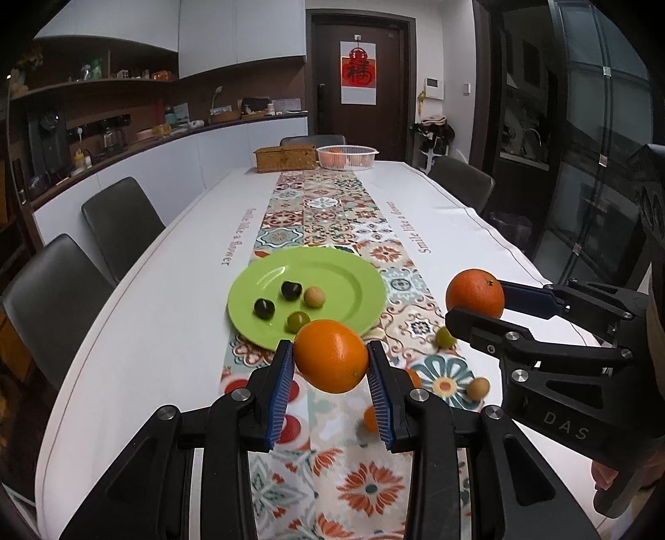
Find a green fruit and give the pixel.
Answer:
[445,337]

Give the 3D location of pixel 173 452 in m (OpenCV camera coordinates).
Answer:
(-0.041, 0.045, 0.047)

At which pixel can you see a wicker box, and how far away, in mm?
(285, 158), 962 mm

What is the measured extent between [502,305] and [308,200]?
2.075 feet

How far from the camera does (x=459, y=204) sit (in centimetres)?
68.1

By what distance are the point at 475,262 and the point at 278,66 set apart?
2.183m

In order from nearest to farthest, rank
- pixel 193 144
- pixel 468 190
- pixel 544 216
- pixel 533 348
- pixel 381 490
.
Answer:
1. pixel 533 348
2. pixel 381 490
3. pixel 468 190
4. pixel 544 216
5. pixel 193 144

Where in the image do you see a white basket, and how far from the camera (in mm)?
(347, 157), 917 mm

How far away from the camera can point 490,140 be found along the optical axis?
1.445 m

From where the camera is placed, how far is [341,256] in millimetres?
417

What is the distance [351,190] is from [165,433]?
0.783 m

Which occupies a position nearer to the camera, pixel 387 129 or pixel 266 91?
pixel 266 91

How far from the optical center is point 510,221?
1.787 metres

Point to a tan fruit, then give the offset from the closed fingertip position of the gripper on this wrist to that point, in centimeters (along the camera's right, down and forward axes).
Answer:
[478,389], offset (15.5, 7.6, 8.5)

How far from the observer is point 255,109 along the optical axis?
1.681 m

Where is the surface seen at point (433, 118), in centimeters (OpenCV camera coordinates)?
(91.5, -144.3, 177.5)

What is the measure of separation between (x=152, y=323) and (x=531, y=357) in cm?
43.4

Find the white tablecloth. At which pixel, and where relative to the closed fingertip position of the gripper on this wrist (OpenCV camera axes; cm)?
(166, 316), offset (-25.2, 1.8, 20.6)

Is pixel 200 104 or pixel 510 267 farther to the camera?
pixel 200 104

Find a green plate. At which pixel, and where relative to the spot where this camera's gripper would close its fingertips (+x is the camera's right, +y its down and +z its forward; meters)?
[353, 290], offset (0.035, -0.022, 0.235)

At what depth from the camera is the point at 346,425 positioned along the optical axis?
0.717 ft

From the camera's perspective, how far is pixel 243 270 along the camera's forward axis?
1.398 ft

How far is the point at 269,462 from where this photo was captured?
7.37 inches
